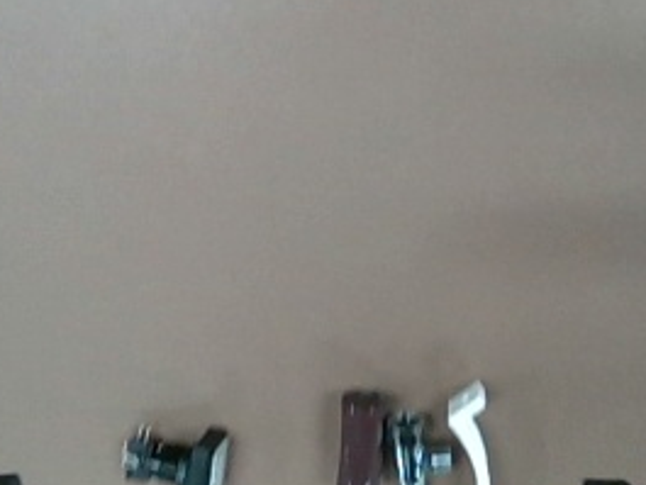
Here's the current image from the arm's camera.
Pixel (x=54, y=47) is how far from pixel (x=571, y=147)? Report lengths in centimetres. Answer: 31.6cm
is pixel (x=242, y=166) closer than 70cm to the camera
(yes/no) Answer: Yes
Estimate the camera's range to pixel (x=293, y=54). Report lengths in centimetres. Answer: 55.8cm
